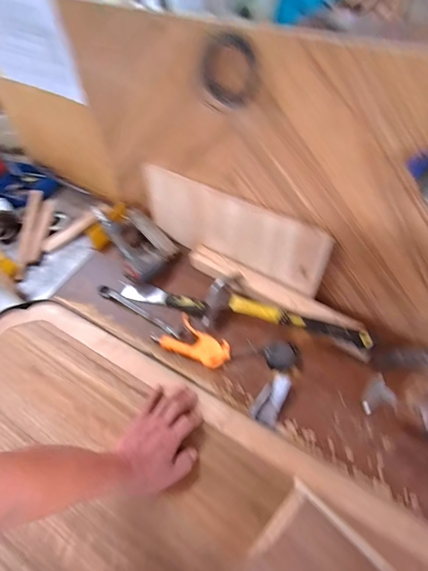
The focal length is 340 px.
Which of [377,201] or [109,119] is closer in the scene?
[377,201]

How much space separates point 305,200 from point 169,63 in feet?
1.01

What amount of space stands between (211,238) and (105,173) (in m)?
0.36

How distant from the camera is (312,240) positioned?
61.9cm

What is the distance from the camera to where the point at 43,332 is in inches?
28.11

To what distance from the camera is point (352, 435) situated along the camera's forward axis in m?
0.60

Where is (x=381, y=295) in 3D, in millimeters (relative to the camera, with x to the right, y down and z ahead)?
(311, 18, 632)

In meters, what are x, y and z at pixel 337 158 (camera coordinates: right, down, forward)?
(0.182, -0.188, 0.504)

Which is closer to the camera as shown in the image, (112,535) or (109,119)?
(112,535)

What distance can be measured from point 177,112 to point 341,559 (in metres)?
0.74

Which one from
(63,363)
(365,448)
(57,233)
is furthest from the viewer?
(57,233)

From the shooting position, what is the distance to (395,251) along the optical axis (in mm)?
555

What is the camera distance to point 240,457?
0.56m

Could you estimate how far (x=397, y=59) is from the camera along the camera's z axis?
374 mm

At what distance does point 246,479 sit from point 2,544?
1.219 feet

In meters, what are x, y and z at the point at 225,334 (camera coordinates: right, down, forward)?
(0.024, 0.101, 0.694)

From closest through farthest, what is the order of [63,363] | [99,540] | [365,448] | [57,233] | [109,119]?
[99,540] → [365,448] → [63,363] → [109,119] → [57,233]

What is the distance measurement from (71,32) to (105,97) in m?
0.13

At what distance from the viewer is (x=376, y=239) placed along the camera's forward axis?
0.56m

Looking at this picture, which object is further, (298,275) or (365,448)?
(298,275)

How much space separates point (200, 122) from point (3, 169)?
732 millimetres

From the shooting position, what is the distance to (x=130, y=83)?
2.091ft

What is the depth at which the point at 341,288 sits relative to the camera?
0.68 meters
